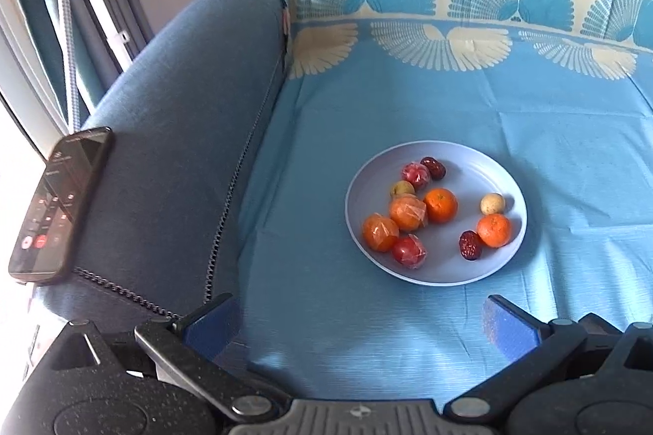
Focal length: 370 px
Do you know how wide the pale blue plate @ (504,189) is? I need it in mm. 195mm.
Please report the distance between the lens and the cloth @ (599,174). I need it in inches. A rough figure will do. 16in.
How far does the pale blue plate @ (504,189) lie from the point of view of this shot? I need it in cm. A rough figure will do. 40cm.
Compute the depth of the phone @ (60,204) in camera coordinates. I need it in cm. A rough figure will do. 23cm.
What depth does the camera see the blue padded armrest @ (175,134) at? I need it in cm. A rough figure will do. 33cm.
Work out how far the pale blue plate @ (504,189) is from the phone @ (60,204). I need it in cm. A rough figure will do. 44cm.
